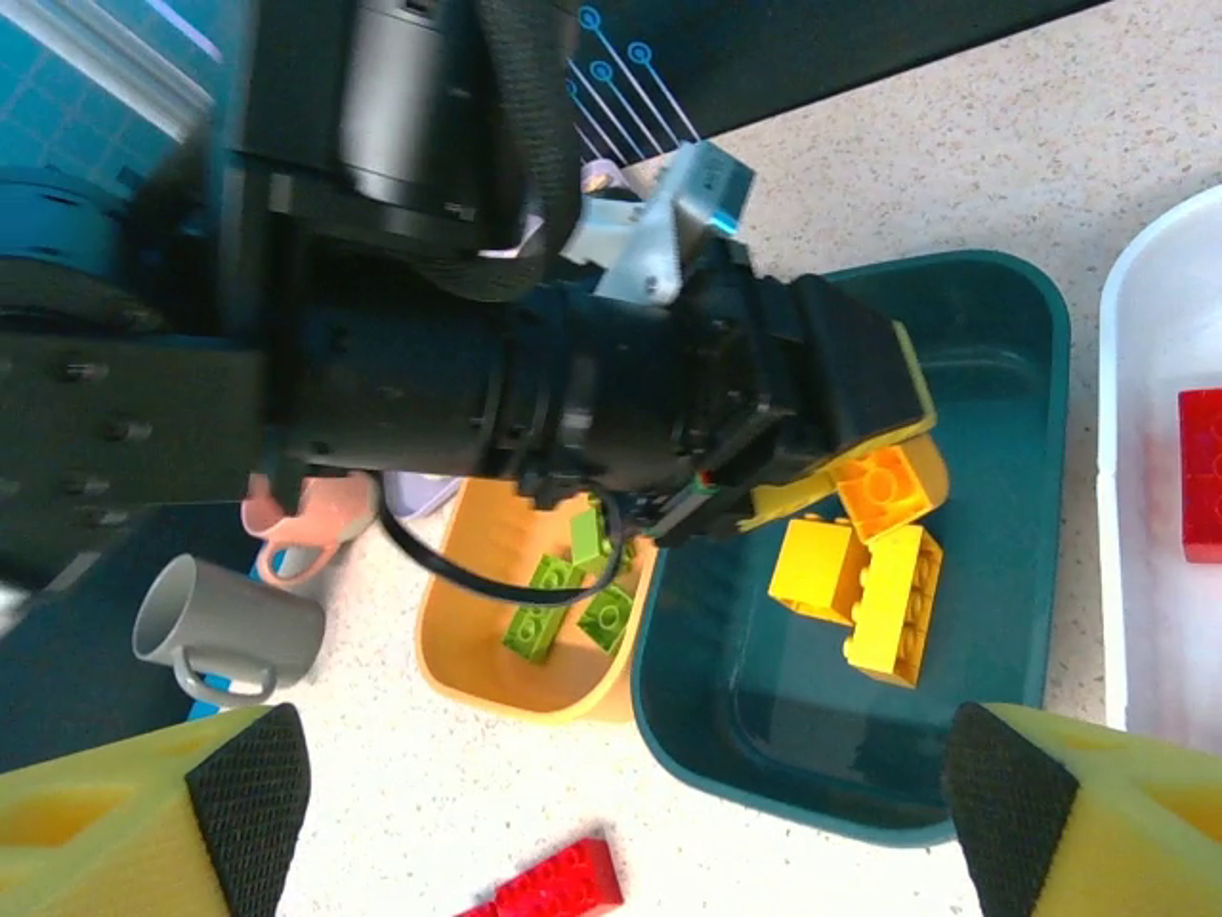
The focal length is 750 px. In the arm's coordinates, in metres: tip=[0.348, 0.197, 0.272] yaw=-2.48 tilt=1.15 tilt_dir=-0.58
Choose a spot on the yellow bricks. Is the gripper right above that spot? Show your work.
Yellow bricks: pixel (860, 575)
Spot straight below the gripper: (1042, 882)
Error right in the picture: about -0.036 m
Error up in the picture: about 0.122 m
Picture right, in the arm's axes = (cos(yaw), sin(yaw)) = (cos(-2.48), sin(-2.48)) = (-0.789, -0.614)
Picture up, in the arm's axes = (-sin(yaw), cos(yaw)) = (0.614, -0.789)
Move = error right * picture right + error up * picture up = -0.036 * (-0.789, -0.614) + 0.122 * (0.614, -0.789) = (0.103, -0.074) m
New position = tip + move = (0.348, 0.197) + (0.103, -0.074) = (0.451, 0.123) m
Length of the move = sqrt(0.103^2 + (-0.074)^2) = 0.127 m
Lined up (within 0.02 m)? 0.127 >= 0.02, so no
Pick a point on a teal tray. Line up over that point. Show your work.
Teal tray: pixel (823, 746)
Spot straight below the gripper: (1042, 882)
Error right in the picture: about -0.073 m
Error up in the picture: about 0.057 m
Picture right, in the arm's axes = (cos(yaw), sin(yaw)) = (cos(-2.48), sin(-2.48)) = (-0.789, -0.614)
Picture up, in the arm's axes = (-sin(yaw), cos(yaw)) = (0.614, -0.789)
Move = error right * picture right + error up * picture up = -0.073 * (-0.789, -0.614) + 0.057 * (0.614, -0.789) = (0.093, 0.000) m
New position = tip + move = (0.348, 0.197) + (0.093, 0.000) = (0.441, 0.197) m
Length of the move = sqrt(0.093^2 + 0.000^2) = 0.093 m
Lined up before moving (within 0.02 m)? 0.093 >= 0.02, so no
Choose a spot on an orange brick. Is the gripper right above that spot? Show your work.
Orange brick: pixel (883, 491)
Spot straight below the gripper: (1042, 882)
Error right in the picture: about -0.001 m
Error up in the picture: about 0.117 m
Picture right, in the arm's axes = (cos(yaw), sin(yaw)) = (cos(-2.48), sin(-2.48)) = (-0.789, -0.614)
Picture up, in the arm's axes = (-sin(yaw), cos(yaw)) = (0.614, -0.789)
Move = error right * picture right + error up * picture up = -0.001 * (-0.789, -0.614) + 0.117 * (0.614, -0.789) = (0.073, -0.092) m
New position = tip + move = (0.348, 0.197) + (0.073, -0.092) = (0.421, 0.105) m
Length of the move = sqrt(0.073^2 + (-0.092)^2) = 0.117 m
Lined up (within 0.02 m)? 0.117 >= 0.02, so no
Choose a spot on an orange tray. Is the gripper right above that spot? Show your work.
Orange tray: pixel (516, 679)
Spot straight below the gripper: (1042, 882)
Error right in the picture: about -0.254 m
Error up in the picture: about 0.119 m
Picture right, in the arm's axes = (cos(yaw), sin(yaw)) = (cos(-2.48), sin(-2.48)) = (-0.789, -0.614)
Picture up, in the arm's axes = (-sin(yaw), cos(yaw)) = (0.614, -0.789)
Move = error right * picture right + error up * picture up = -0.254 * (-0.789, -0.614) + 0.119 * (0.614, -0.789) = (0.273, 0.062) m
New position = tip + move = (0.348, 0.197) + (0.273, 0.062) = (0.621, 0.259) m
Length of the move = sqrt(0.273^2 + 0.062^2) = 0.280 m
Lined up (within 0.02 m)? 0.280 >= 0.02, so no
